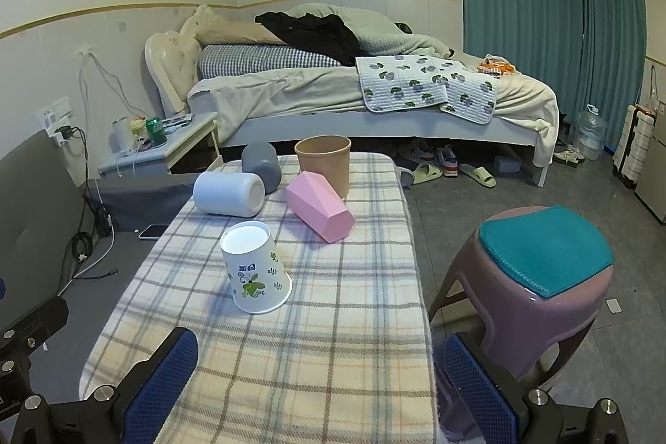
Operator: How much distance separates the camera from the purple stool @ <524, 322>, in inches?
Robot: about 14.1 inches
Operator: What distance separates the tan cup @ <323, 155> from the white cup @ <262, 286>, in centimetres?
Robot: about 21.7 centimetres
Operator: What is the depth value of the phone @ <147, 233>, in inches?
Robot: about 31.2 inches
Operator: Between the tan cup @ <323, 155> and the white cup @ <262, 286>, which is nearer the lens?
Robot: the white cup
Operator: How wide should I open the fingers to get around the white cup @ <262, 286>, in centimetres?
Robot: about 5.6 centimetres
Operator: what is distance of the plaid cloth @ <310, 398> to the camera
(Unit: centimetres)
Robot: about 23.6 centimetres
